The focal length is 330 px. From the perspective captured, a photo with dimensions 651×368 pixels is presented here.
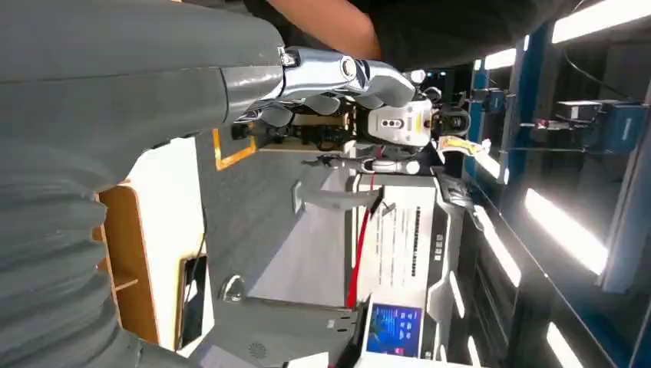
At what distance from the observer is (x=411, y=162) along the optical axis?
88.02 inches

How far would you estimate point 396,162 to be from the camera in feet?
7.328

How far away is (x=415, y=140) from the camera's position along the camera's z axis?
2.084 metres
